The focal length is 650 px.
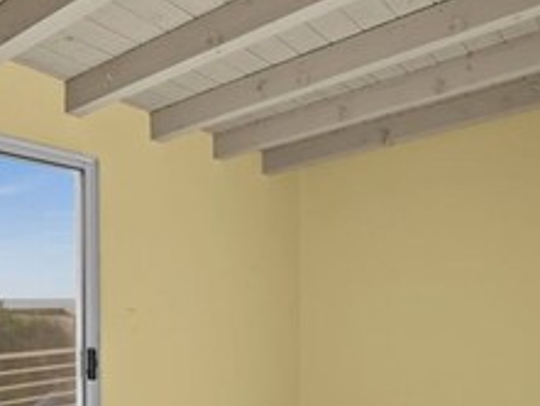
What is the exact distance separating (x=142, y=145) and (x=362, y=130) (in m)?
1.52

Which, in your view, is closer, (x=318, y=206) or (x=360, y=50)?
(x=360, y=50)

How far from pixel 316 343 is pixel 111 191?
7.89 feet

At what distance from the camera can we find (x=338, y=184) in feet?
16.6

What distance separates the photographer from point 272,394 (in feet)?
15.2

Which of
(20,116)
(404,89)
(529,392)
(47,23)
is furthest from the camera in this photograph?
(529,392)

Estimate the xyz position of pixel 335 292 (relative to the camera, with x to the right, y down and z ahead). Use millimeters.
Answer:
(431, 665, 5006)

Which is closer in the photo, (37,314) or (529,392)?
(37,314)

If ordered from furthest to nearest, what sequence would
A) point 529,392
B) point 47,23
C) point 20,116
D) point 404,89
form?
point 529,392
point 404,89
point 20,116
point 47,23

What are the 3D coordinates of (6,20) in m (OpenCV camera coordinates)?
(-0.92, -0.64, 2.19)

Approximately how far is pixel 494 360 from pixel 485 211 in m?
0.94

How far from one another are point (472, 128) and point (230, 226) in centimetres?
165

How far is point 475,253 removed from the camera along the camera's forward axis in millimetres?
4634

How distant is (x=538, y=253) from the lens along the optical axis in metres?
4.49

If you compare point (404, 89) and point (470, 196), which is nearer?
point (404, 89)

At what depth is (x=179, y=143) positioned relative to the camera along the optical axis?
3.82m

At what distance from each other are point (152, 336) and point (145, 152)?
100cm

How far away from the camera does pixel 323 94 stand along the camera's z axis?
12.4ft

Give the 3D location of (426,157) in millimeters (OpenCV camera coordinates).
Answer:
(955, -272, 4805)

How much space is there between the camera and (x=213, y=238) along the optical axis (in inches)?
160

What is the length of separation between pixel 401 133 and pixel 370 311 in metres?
1.29

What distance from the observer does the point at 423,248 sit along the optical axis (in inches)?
188

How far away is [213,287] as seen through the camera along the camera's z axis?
4.02 meters
